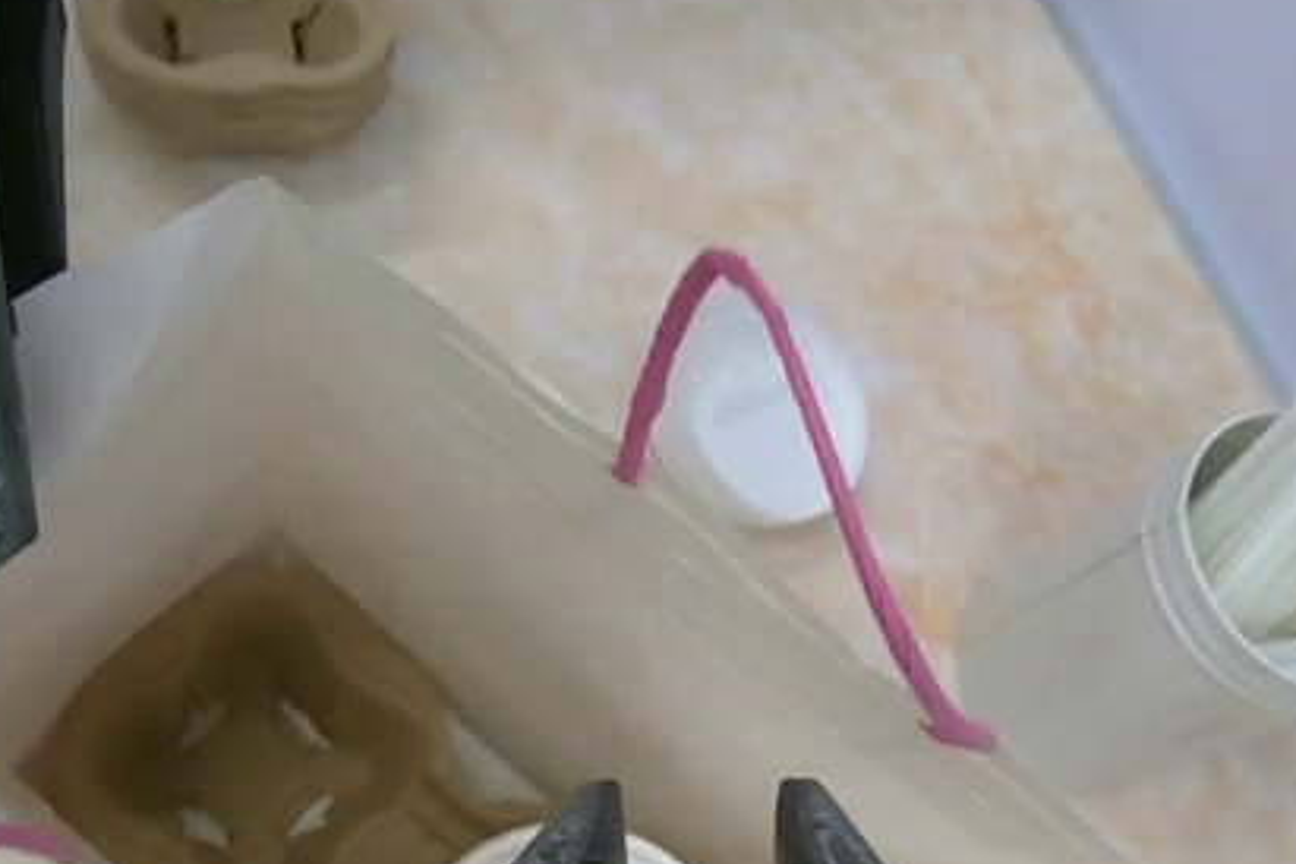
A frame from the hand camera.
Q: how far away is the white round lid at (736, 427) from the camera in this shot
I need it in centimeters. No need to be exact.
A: 54
